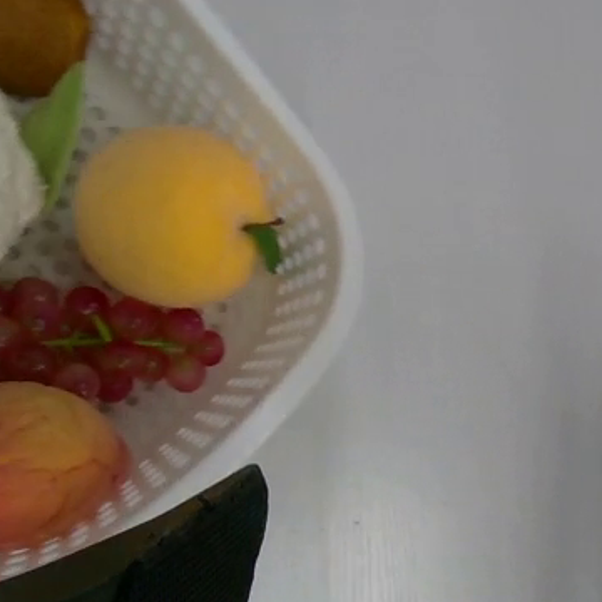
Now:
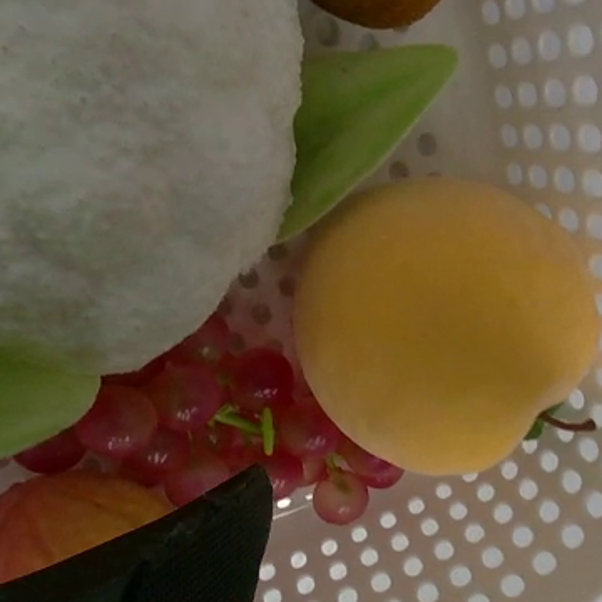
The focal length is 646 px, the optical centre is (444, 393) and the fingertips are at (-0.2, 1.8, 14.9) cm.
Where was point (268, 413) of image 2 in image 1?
[97, 318]
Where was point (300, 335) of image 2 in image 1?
[90, 262]
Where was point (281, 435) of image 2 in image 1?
[113, 328]
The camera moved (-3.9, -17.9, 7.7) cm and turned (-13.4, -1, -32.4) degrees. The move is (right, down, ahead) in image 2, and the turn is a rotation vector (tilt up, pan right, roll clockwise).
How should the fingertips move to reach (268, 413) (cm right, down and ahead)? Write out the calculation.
Match in image 1: (97, 318)
Lens distortion: small
Corrected for the turn = (97, 318) rotated by (13.4, 1, 32.4) degrees = (225, -25)
Disparity in y = -25 - 413 = -438 px
Pixels from centre = -25 - 393 = -418 px
Depth = (focal length * move down - pixels from centre * move ahead) / disparity = (646 * (-17.9) - (-418) * 7.7) / (-438) = (-11563.4 - (-3218.6)) / (-438) = -8344.8 / (-438) = 19.1 cm
Right of the camera = (x - centre x) * depth / focal length = (268 - 444) * 19.1 / 646 = -5.2 cm
Down from the camera = (y - centre y) * depth / focal length = (413 - 393) * 19.1 / 646 = 0.6 cm
Offset = (right, down, depth) - fingertips = (-5.2, 0.6, 19.1) - (-0.2, 1.8, 14.9) = (-5.0, -1.2, 4.2) cm
Is that point where the fingertips would close? no
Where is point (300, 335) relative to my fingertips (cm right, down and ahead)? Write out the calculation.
Match in image 1: (90, 262)
Lens distortion: small
Corrected for the turn = (90, 262) rotated by (13.4, 1, 32.4) degrees = (247, -89)
Disparity in y = -89 - 335 = -424 px
Pixels from centre = -89 - 393 = -482 px
Depth = (focal length * move down - pixels from centre * move ahead) / disparity = (646 * (-17.9) - (-482) * 7.7) / (-424) = (-11563.4 - (-3711.4)) / (-424) = -7852 / (-424) = 18.5 cm
Right of the camera = (x - centre x) * depth / focal length = (300 - 444) * 18.5 / 646 = -4.1 cm
Down from the camera = (y - centre y) * depth / focal length = (335 - 393) * 18.5 / 646 = -1.7 cm
Offset = (right, down, depth) - fingertips = (-4.1, -1.7, 18.5) - (-0.2, 1.8, 14.9) = (-3.9, -3.5, 3.6) cm
Is that point where the fingertips would close? no
